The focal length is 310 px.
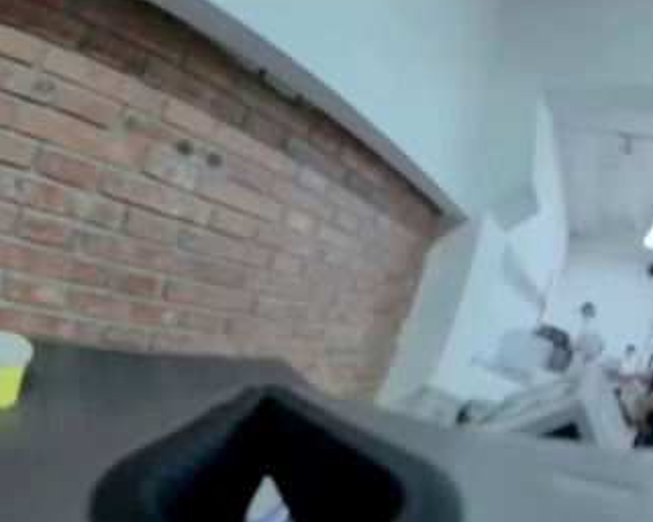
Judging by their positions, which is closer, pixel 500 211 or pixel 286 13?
pixel 286 13

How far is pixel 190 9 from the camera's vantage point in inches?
15.22

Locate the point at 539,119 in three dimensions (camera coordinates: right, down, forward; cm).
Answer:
(91.5, -56.4, 113.8)

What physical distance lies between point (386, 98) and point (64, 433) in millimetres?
892

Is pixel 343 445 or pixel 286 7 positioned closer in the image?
pixel 343 445

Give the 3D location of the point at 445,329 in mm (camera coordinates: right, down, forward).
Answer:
(477, 271, 1224)

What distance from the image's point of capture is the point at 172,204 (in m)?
0.533

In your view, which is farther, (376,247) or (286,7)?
(376,247)

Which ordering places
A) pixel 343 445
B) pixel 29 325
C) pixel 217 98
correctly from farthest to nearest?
pixel 217 98 > pixel 29 325 > pixel 343 445

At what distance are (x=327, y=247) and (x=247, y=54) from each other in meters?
0.531

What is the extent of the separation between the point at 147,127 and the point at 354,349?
93.1 centimetres

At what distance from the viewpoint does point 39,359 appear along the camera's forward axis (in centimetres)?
35.5

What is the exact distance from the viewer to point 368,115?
0.673 metres

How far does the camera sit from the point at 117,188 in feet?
1.484

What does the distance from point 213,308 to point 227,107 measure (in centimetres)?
44.0

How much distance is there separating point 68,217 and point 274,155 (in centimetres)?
45.0

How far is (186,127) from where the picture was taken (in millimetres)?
515

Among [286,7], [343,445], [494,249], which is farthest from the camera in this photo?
[494,249]

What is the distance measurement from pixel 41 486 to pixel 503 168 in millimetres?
1512

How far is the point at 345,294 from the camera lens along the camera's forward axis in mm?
974

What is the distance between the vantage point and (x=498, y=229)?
1.378m

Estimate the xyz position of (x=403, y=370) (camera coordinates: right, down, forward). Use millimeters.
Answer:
(328, 456, 1288)

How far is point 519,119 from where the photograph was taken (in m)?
1.154
